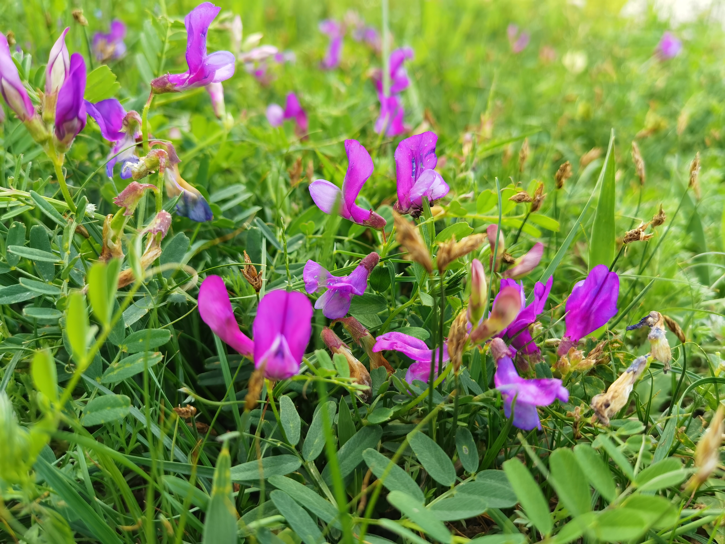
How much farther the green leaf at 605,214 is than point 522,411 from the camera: 4 centimetres.
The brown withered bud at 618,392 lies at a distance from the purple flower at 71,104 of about 13 centimetres.
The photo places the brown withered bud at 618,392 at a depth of 15 centimetres.
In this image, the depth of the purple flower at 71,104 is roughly 16 centimetres.
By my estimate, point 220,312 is 15 centimetres from the camera.
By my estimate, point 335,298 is 17 centimetres from the camera.
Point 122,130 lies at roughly 19 centimetres from the camera.
